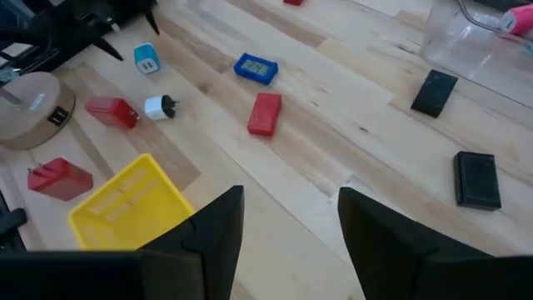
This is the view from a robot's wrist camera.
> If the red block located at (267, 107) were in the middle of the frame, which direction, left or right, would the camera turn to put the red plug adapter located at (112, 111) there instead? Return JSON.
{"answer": "left"}
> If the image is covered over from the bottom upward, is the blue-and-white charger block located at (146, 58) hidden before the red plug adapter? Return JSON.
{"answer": "no"}
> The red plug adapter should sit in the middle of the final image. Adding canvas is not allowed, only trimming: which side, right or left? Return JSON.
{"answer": "right"}
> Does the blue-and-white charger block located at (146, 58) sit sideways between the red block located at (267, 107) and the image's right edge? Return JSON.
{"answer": "no"}
